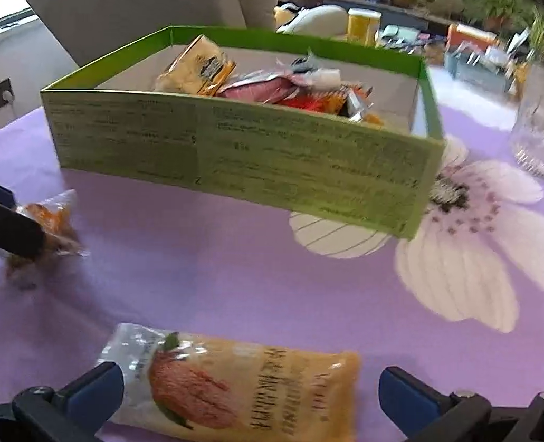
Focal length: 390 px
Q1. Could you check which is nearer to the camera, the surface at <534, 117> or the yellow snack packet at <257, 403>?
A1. the yellow snack packet at <257, 403>

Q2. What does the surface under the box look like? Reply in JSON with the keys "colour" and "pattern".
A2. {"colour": "purple", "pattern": "large pale flowers"}

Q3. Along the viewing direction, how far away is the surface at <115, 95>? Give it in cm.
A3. 22.6 cm

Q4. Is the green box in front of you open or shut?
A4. The green box is open at the top.

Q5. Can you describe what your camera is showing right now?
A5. A green open-topped box with wrapped packets inside stands on a purple flower-patterned surface, with more packets lying in front of it near my gripper and some clutter in the background.

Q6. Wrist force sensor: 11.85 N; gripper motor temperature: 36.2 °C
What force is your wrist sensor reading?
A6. My wrist force sensor reads 11.85 N.

